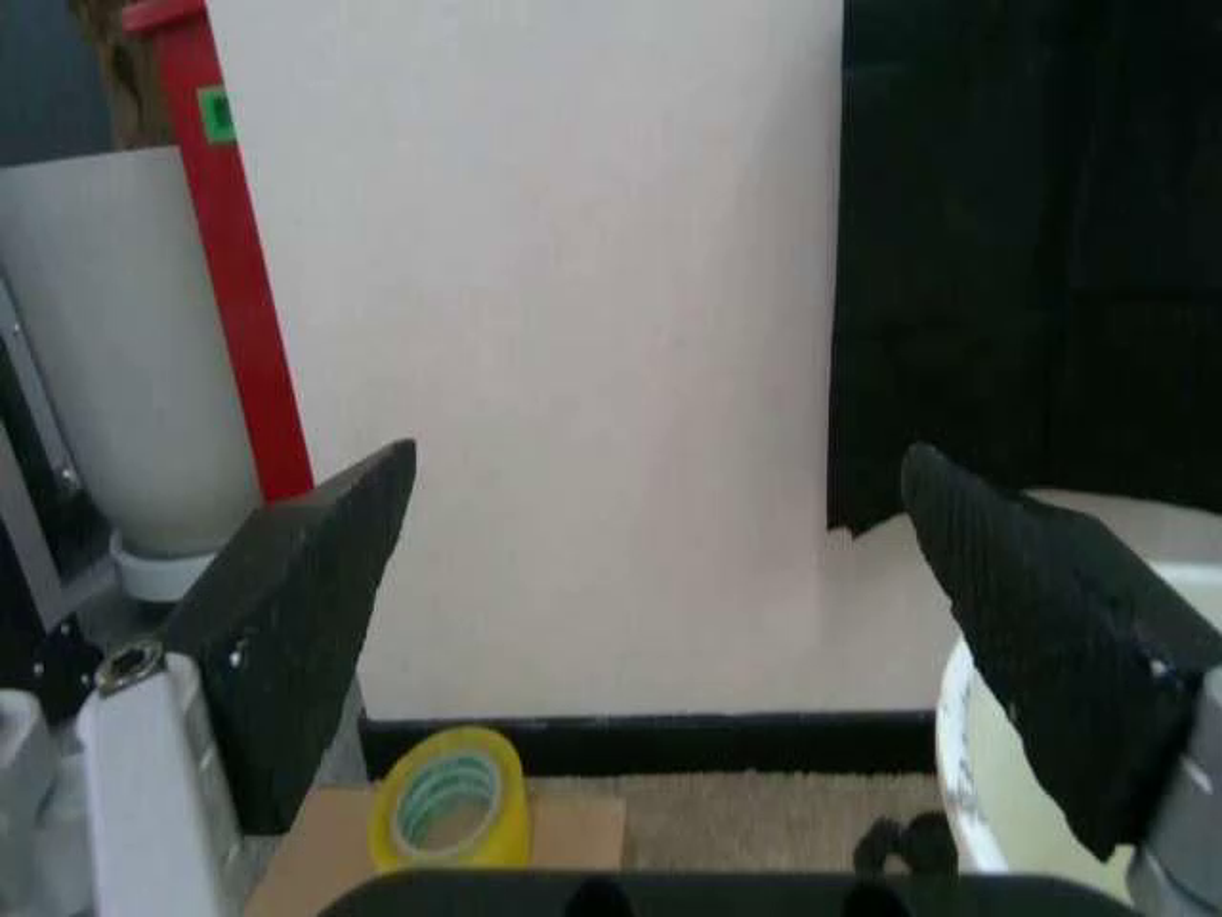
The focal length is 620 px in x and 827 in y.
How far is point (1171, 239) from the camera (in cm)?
38.8
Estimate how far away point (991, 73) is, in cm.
37.7
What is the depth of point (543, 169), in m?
0.464
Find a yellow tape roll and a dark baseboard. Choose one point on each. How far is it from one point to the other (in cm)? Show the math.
Yellow tape roll: pixel (451, 801), depth ≈ 51.8 cm
Dark baseboard: pixel (816, 744), depth ≈ 56.5 cm
Gap in the image plane ≈ 32.2 cm
Depth gap = 56.5 - 51.8 = 4.7 cm
Straight-line distance = sqrt(gap in the image plane^2 + depth gap^2) = sqrt(32.2^2 + 4.7^2) = 32.5 cm
